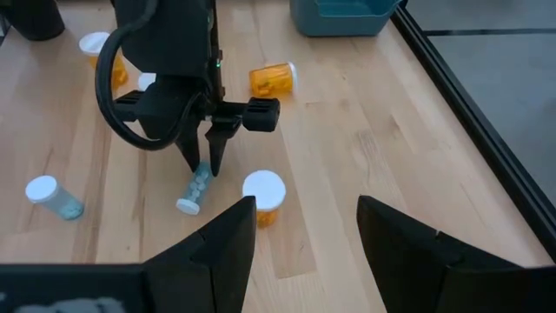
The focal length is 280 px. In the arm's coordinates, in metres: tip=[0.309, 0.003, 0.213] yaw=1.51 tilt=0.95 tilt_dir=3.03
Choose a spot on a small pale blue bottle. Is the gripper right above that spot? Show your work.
Small pale blue bottle: at (47, 194)
Going straight down, the gripper lands at: (273, 292)
Error right in the image ≈ -0.224 m
Error up in the image ≈ 0.073 m
Image right, in the arm's axes = (cos(yaw), sin(yaw)) = (cos(1.51), sin(1.51)) = (0.061, 0.998)
Image up, in the arm's axes = (-sin(yaw), cos(yaw)) = (-0.998, 0.061)
Move = error right * image right + error up * image up = -0.224 * (0.061, 0.998) + 0.073 * (-0.998, 0.061) = (-0.087, -0.219) m
Target = tip + move = (0.309, 0.003) + (-0.087, -0.219) = (0.222, -0.216) m
Distance to move = sqrt((-0.087)^2 + (-0.219)^2) = 0.236 m
Lined up (within 0.02 m)? 0.236 >= 0.02, so no
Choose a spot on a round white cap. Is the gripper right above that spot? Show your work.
Round white cap: at (263, 183)
Going straight down, the gripper lands at: (273, 292)
Error right in the image ≈ -0.016 m
Error up in the image ≈ 0.094 m
Image right, in the arm's axes = (cos(yaw), sin(yaw)) = (cos(1.51), sin(1.51)) = (0.061, 0.998)
Image up, in the arm's axes = (-sin(yaw), cos(yaw)) = (-0.998, 0.061)
Move = error right * image right + error up * image up = -0.016 * (0.061, 0.998) + 0.094 * (-0.998, 0.061) = (-0.095, -0.010) m
Target = tip + move = (0.309, 0.003) + (-0.095, -0.010) = (0.214, -0.007) m
Distance to move = sqrt((-0.095)^2 + (-0.010)^2) = 0.096 m
Lined up (within 0.02 m)? 0.096 >= 0.02, so no
